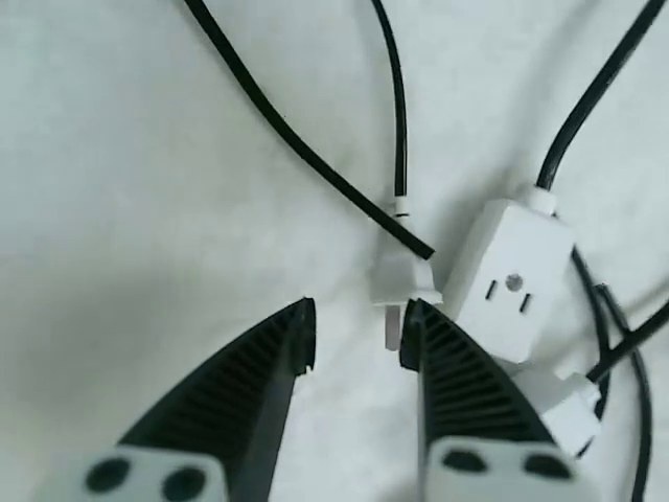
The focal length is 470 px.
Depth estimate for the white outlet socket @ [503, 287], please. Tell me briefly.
The white outlet socket @ [503, 287] sits about 6.3 in away.

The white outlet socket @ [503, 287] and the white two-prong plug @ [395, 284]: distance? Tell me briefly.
About 1.4 in.

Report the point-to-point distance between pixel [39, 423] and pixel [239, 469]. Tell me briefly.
My estimate is 5.6 in.

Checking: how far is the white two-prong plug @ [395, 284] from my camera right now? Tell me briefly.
Approximately 6.5 in.

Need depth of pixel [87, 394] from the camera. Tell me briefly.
It's roughly 7.0 in from the lens.

